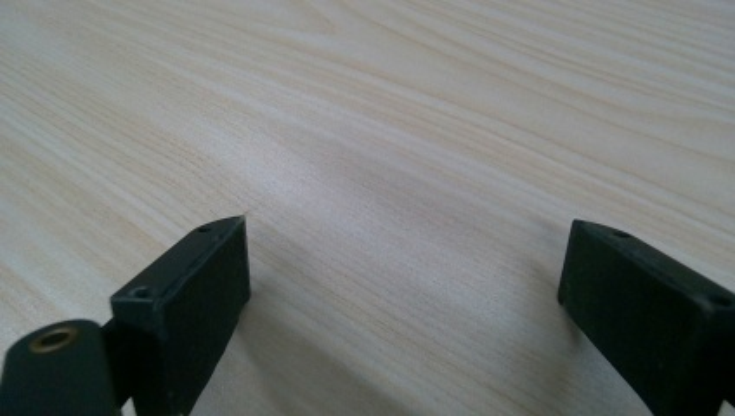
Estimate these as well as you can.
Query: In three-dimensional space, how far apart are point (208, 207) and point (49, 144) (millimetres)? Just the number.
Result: 64
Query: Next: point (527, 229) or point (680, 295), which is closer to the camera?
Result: point (680, 295)
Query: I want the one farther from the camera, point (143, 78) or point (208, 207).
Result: point (143, 78)
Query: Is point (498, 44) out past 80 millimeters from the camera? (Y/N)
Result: Y.
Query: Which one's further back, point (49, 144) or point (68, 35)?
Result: point (68, 35)
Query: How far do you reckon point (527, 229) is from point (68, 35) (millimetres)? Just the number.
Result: 191
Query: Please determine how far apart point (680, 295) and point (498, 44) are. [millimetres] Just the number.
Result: 121
